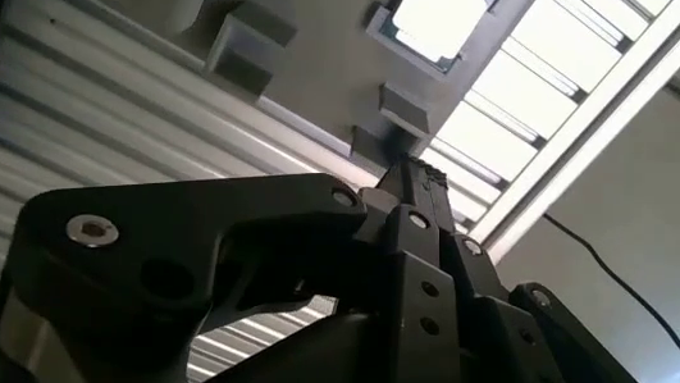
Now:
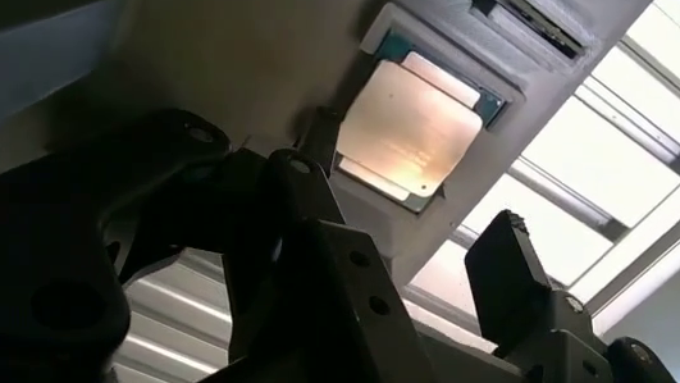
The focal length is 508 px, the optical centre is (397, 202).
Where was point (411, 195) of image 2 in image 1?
[441, 58]
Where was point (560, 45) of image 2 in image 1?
out of view
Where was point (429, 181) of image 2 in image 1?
[452, 48]
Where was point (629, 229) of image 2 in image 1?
[587, 93]
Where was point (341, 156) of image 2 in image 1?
[396, 30]
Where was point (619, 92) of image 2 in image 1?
out of view
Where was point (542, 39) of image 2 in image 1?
out of view
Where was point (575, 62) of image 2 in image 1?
out of view
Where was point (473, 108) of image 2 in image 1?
out of view
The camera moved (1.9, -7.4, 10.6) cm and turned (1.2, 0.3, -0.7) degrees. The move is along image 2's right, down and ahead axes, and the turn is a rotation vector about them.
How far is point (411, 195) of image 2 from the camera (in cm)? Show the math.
In image 1: (441, 58)
Lens distortion: small
With the camera's turn undone = (441, 58) rotated by (-1.2, -0.3, 0.7) degrees = (440, 70)
Parallax in y = 70 - 195 = -125 px
Pixels from centre = 70 - 202 = -132 px
Depth = (focal length · move down - pixels from centre · move ahead) / parallax = (508 · (-7.4) - (-132) · 10.6) / (-125) = (-3759.2 - (-1399.2)) / (-125) = -2360 / (-125) = 18.9 cm
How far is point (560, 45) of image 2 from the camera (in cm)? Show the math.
In image 1: out of view, so can't triangulate
Depth by eye ≈ 15.2 cm
